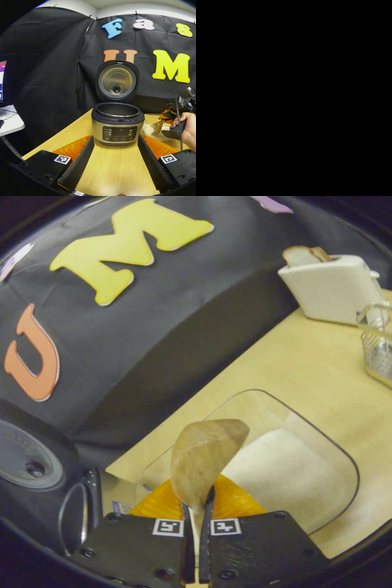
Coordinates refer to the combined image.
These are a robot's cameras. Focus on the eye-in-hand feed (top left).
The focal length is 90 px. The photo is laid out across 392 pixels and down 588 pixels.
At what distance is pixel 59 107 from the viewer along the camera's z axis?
84.0 centimetres

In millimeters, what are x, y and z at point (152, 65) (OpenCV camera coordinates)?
(419, -304, 591)

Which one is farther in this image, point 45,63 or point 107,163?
point 45,63

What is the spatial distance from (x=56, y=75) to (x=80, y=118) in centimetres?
50.1

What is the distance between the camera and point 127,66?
38.2cm

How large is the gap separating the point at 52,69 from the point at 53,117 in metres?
0.506

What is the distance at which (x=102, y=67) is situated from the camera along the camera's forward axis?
398 mm

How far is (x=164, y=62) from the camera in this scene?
1.722 ft

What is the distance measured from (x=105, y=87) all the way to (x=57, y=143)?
14.63 inches

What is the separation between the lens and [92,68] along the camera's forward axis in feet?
2.685

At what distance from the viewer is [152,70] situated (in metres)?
0.597

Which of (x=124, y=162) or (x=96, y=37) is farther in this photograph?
(x=96, y=37)

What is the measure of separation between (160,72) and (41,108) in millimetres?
1090

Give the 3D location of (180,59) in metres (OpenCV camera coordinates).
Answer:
(0.623, -0.354, 0.434)

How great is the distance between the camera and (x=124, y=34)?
0.658 m

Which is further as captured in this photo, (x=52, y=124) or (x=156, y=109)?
(x=52, y=124)

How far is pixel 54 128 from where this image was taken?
824 mm
